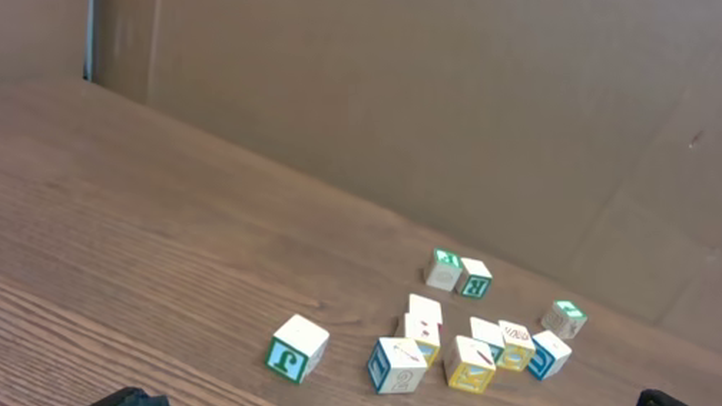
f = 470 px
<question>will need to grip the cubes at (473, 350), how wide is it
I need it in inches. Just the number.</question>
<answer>1.6</answer>
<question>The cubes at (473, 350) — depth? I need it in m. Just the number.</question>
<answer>0.372</answer>
